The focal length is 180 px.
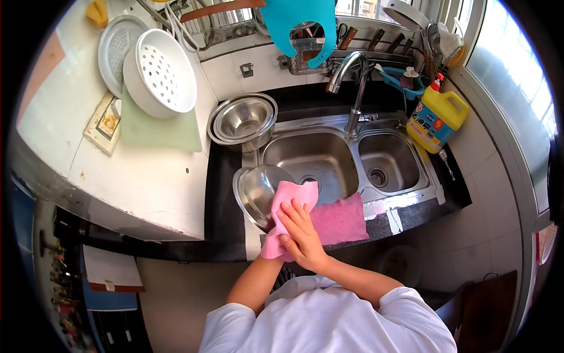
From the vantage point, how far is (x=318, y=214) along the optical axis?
0.560m

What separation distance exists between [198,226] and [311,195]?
346 millimetres

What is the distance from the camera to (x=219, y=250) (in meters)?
0.530

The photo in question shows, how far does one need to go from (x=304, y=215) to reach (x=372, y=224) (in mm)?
321

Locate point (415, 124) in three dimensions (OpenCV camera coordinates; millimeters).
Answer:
(537, -231, 592)

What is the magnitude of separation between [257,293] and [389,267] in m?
1.051

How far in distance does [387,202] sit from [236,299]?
54.8 cm

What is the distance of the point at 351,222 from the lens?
539 mm

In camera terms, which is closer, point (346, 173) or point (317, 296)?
point (317, 296)

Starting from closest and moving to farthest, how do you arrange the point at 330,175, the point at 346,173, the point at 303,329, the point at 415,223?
the point at 303,329 < the point at 415,223 < the point at 346,173 < the point at 330,175

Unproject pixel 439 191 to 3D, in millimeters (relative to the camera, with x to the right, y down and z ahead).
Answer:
(622, 49, 542)

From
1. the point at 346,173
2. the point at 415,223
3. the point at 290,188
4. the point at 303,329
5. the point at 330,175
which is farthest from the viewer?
the point at 330,175

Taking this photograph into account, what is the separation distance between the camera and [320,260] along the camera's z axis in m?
0.325

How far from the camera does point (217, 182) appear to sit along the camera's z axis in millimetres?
639

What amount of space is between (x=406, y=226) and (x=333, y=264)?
36.9cm

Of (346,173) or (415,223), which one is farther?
(346,173)

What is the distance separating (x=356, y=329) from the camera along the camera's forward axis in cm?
17.4

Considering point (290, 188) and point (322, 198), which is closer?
point (290, 188)

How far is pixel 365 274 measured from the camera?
1.029ft

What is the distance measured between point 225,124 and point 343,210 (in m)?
0.540

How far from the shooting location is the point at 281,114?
767 millimetres

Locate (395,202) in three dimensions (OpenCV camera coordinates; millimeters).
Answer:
(384, 80, 555)

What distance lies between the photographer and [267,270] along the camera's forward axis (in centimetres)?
36.0
